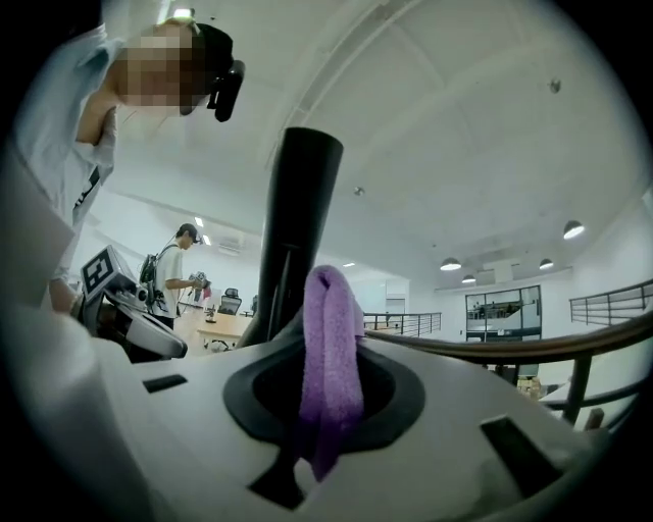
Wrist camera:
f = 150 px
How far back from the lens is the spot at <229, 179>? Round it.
~2.2 meters
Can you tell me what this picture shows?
A fisheye view shows a purple cloth hanging in front of a black tube-like part on a pale surface, with two people to the left and railings to the right.
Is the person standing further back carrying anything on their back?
Yes, they are wearing a backpack.
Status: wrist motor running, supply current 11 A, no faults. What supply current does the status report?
The supply current is 11 A.
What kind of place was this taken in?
A large white indoor workspace
